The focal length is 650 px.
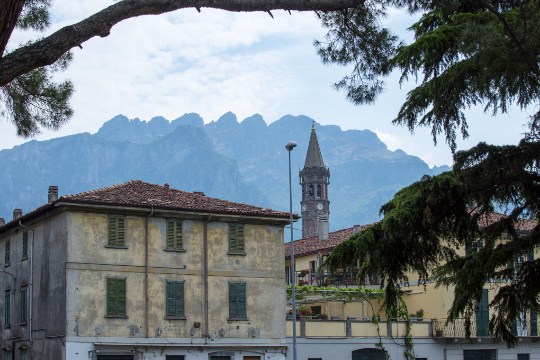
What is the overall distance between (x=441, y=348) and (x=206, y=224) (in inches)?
530

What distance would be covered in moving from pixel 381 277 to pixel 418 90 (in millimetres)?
3893

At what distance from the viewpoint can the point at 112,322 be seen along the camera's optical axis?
24984 mm

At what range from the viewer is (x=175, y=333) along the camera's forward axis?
86.0ft

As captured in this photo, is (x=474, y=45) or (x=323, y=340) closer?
(x=474, y=45)

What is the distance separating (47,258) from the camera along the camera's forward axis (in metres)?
26.6

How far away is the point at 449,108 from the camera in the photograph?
12.7 m

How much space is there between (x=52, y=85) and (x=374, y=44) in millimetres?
6309

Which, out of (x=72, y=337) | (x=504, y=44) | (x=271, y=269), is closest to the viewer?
(x=504, y=44)

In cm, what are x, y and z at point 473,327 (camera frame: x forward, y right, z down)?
(3241, 1012, 733)

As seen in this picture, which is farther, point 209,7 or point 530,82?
point 530,82

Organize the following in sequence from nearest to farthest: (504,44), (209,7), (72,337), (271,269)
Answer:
(209,7) → (504,44) → (72,337) → (271,269)

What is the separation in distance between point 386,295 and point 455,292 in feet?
4.60

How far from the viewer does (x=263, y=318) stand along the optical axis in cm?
2816

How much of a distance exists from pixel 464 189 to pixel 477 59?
244cm

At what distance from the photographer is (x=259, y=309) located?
2817cm

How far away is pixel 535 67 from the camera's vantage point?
11.6m

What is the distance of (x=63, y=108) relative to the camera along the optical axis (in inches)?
472

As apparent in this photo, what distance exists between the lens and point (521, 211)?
12.8m

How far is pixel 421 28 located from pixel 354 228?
27.9m

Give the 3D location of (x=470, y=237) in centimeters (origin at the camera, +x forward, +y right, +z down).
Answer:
(1316, 403, 116)

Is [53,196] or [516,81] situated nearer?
[516,81]

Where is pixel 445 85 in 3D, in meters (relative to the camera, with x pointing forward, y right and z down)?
(12.79, 3.43, -1.85)
